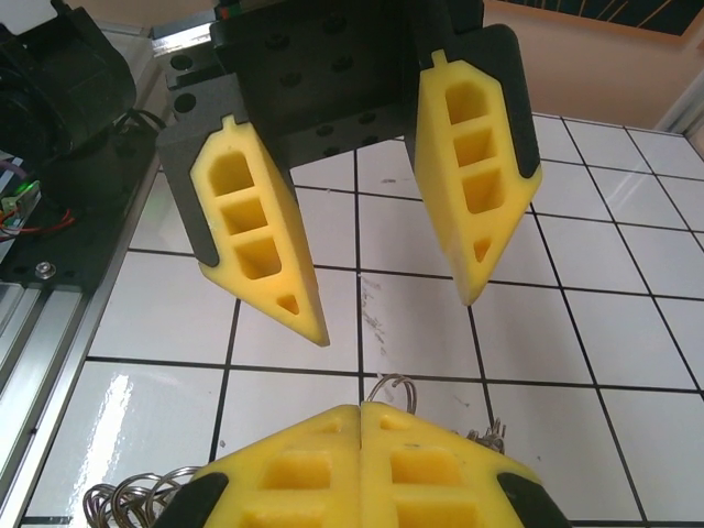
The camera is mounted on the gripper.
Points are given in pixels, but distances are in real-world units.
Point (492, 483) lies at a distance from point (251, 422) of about 0.265 meters.
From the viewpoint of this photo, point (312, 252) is 0.395 meters away.
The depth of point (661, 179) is 0.563 meters.
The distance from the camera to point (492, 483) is 0.060 meters.
